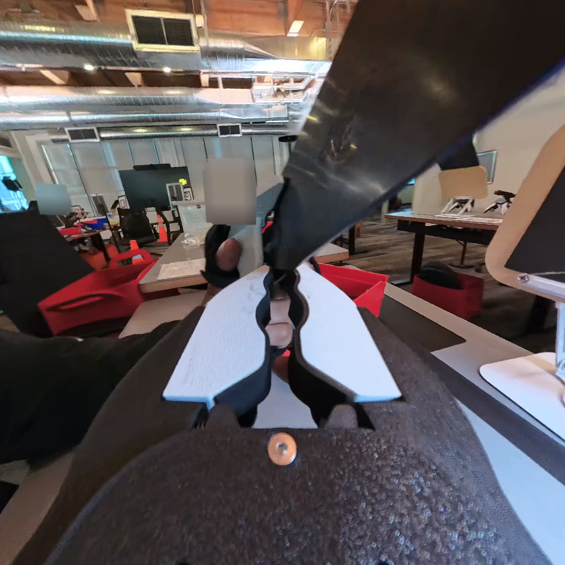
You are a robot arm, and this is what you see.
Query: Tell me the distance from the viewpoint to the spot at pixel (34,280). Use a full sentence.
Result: Along the camera's viewing axis, the spot at pixel (34,280) is 82.1cm out.
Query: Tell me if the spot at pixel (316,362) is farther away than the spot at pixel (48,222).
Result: No
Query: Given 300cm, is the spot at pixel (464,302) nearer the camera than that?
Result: Yes
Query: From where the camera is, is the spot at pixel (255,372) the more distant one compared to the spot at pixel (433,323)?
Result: No
